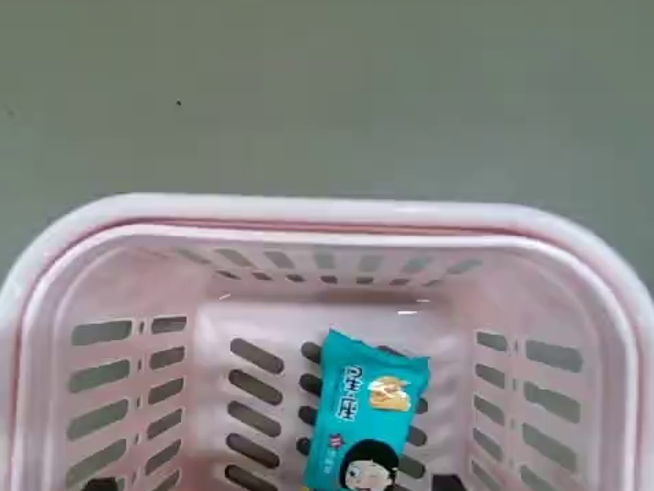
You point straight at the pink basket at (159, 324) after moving 0.06 meters left and 0.03 meters up.
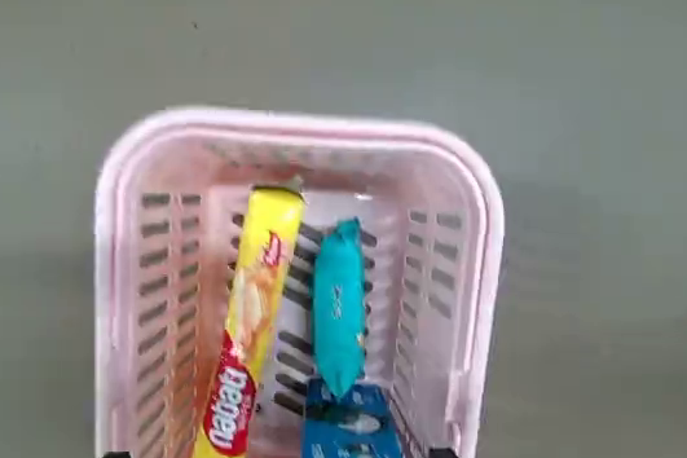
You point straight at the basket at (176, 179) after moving 0.08 meters left and 0.10 meters up.
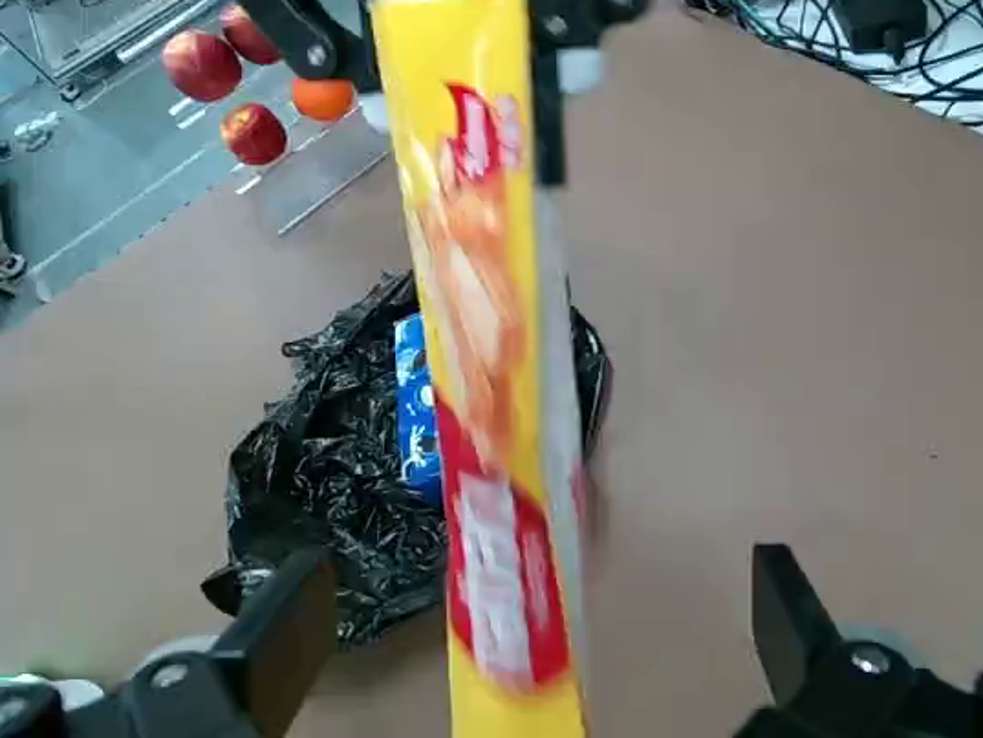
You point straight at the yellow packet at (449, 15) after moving 0.03 meters left and 0.12 meters up.
